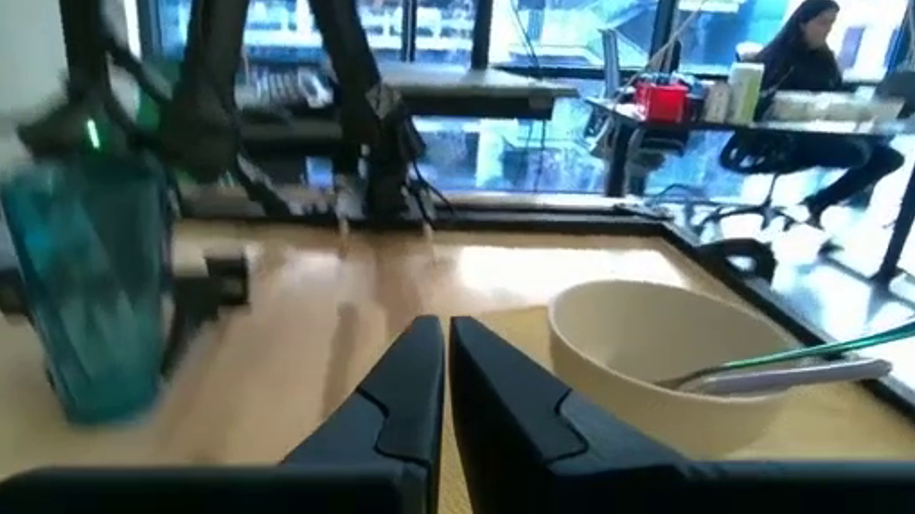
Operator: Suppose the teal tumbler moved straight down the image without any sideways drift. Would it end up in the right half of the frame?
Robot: No.
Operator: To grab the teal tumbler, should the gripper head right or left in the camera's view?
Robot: Left.
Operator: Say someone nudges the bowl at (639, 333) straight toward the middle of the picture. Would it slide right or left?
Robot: Left.
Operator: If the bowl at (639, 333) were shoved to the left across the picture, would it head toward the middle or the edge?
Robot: The middle.
